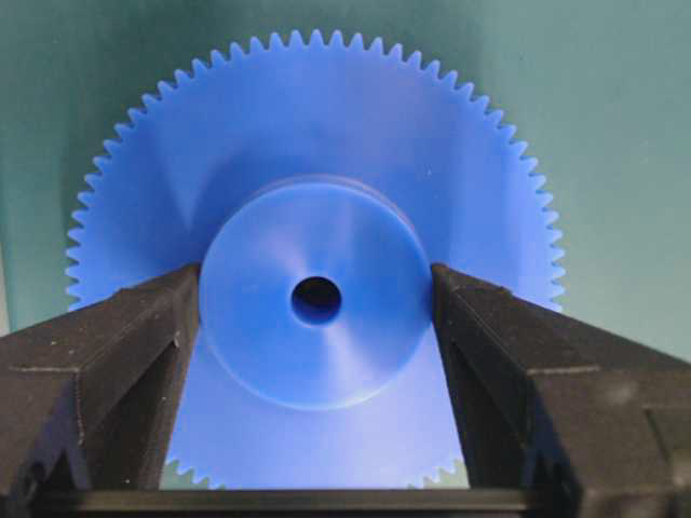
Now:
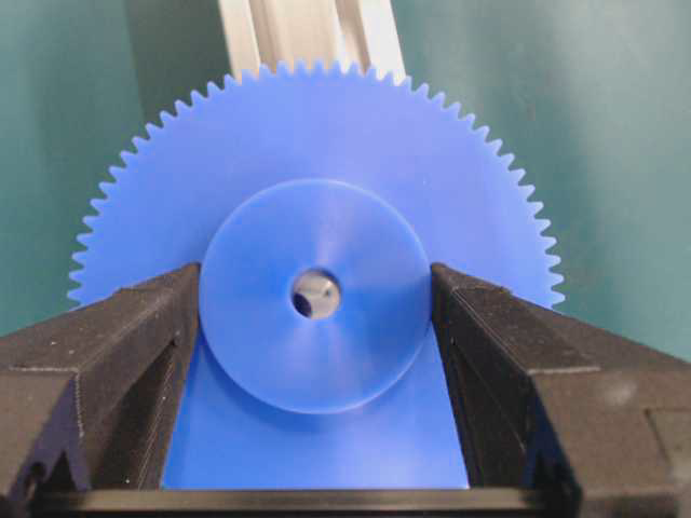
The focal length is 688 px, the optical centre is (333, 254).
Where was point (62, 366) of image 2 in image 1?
on the gripper
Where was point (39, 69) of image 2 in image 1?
out of view
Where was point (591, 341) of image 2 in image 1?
on the gripper
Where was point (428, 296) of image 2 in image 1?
moved
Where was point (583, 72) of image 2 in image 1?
out of view
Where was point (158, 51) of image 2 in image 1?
out of view
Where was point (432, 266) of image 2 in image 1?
moved
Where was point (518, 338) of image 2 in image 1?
on the gripper
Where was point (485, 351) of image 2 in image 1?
on the gripper
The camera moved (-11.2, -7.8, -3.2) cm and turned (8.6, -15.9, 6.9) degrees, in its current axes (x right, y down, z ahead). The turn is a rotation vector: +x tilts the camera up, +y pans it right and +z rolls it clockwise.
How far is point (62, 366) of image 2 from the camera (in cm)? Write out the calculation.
Match in image 1: it moves with the camera, so can't triangulate
Depth by eye ≈ 9.8 cm
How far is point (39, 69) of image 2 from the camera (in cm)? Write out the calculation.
Match in image 1: out of view, so can't triangulate
Depth by eye ≈ 24.7 cm
